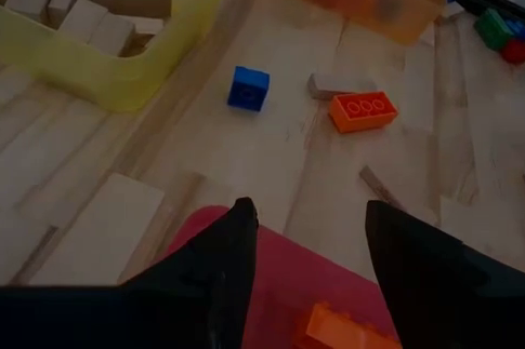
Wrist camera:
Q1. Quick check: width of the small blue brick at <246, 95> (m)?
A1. It measures about 0.031 m.

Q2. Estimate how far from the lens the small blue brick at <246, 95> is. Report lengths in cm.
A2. Its depth is about 31.5 cm.

